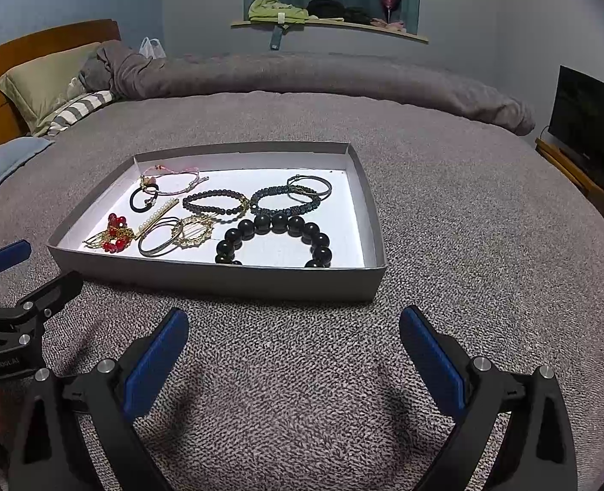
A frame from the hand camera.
[INFO] the white plastic bag at (151, 48) z-depth: 133 centimetres
[INFO] point (343, 262) observed depth: 20 centimetres
[INFO] point-to-point distance the white plastic bag at (151, 48)–point (285, 417): 229 centimetres
[INFO] greater camera distance (point (401, 187), point (432, 101)): point (432, 101)
[INFO] Euclidean point (407, 334)–point (146, 313): 16 centimetres
[INFO] nearer to lens (point (146, 313) / point (285, 417)): point (285, 417)
[INFO] point (476, 349) observed depth: 13 centimetres
[INFO] estimated depth of point (407, 334): 10 centimetres
